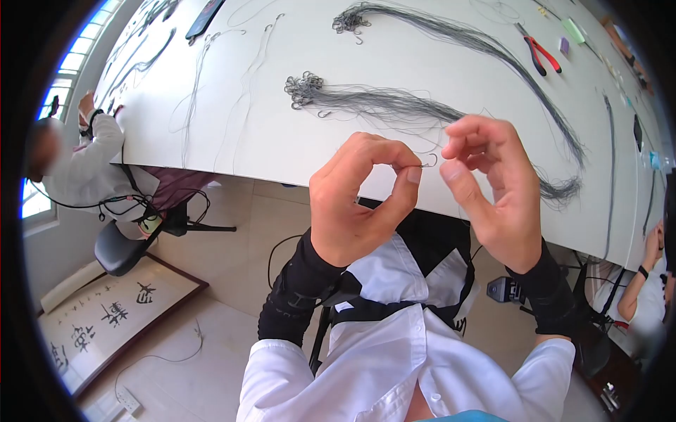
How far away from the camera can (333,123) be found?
0.763 feet

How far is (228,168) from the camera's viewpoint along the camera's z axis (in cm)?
26.0

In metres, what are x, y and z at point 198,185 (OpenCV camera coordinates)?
(-0.607, -0.144, 0.687)

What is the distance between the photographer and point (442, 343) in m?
0.300

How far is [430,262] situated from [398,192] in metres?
0.323

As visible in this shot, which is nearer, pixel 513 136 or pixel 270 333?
pixel 513 136

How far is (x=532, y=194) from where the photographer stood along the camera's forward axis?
11.5cm

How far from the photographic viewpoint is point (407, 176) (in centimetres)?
14.7

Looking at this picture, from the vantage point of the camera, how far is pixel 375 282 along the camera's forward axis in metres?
0.421

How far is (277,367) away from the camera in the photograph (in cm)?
22.1

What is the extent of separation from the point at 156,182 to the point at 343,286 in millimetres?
753

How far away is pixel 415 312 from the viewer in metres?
0.336

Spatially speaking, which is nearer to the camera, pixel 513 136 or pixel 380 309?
pixel 513 136

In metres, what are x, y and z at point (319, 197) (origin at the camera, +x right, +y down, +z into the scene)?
(-0.022, -0.017, 0.143)

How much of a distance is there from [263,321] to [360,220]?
0.797ft

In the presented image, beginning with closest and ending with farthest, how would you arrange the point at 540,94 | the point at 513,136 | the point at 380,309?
the point at 513,136
the point at 540,94
the point at 380,309

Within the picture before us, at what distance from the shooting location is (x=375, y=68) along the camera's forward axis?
22.5cm

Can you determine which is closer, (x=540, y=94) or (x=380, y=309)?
(x=540, y=94)

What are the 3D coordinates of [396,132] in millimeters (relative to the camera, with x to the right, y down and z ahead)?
(51, -105, 233)

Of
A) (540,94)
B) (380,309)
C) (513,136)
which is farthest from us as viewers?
(380,309)

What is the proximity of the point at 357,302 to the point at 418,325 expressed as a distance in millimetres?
136

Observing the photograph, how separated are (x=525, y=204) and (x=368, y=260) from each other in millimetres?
351

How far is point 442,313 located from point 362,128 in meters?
0.376
